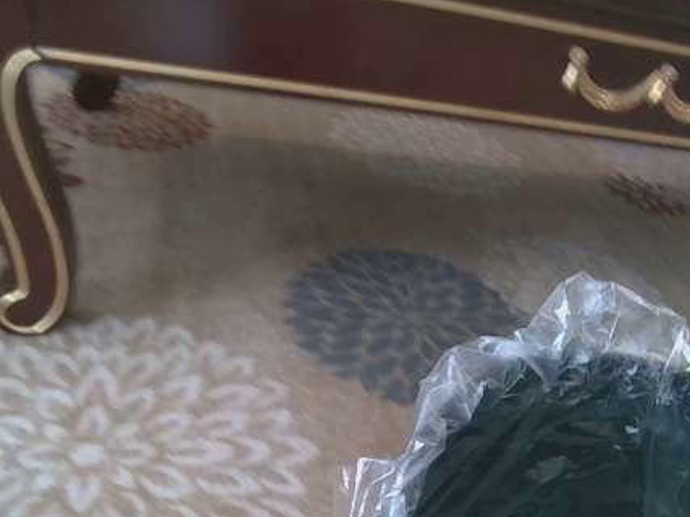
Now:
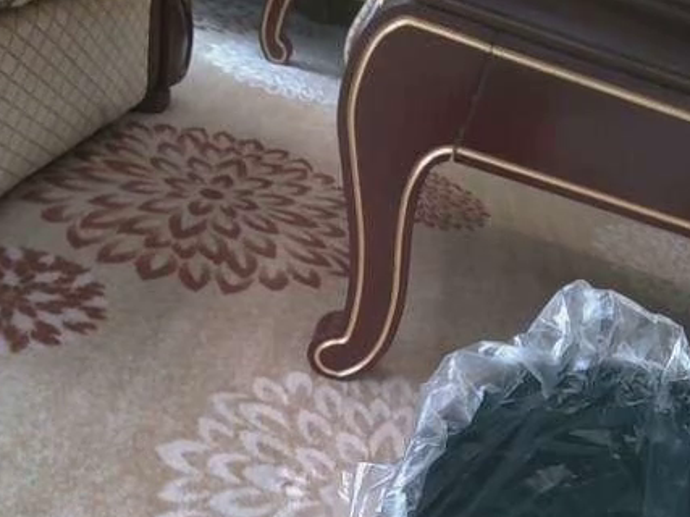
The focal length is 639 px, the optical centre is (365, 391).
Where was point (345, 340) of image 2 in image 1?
[24, 290]
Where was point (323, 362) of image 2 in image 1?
[12, 321]
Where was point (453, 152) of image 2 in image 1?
[37, 55]
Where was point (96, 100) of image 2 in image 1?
out of view
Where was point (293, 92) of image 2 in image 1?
out of view
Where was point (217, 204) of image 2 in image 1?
out of view
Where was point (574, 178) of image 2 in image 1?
[182, 60]
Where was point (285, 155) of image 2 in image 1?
out of view
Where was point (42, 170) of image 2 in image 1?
out of view
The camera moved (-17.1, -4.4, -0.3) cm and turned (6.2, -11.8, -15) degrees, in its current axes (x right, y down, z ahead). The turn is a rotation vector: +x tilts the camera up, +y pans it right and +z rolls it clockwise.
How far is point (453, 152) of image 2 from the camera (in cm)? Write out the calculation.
In image 1: (37, 55)
Lens distortion: small
With the camera's turn undone = (37, 55) rotated by (-6.2, 11.8, 15) degrees = (276, 108)
Parallax in x = 276 − 453 = -177 px
Pixels from centre = 276 − 365 = -89 px
Depth = (focal length × move right − pixels from centre × move ahead) ÷ parallax = (639 × (-17.1) − (-89) × (-0.3)) ÷ (-177) = (-10926.9 − 26.7) ÷ (-177) = -10953.6 ÷ (-177) = 61.9 cm
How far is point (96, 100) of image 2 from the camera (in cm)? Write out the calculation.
In image 1: out of view, so can't triangulate
Depth by eye ≈ 98.4 cm
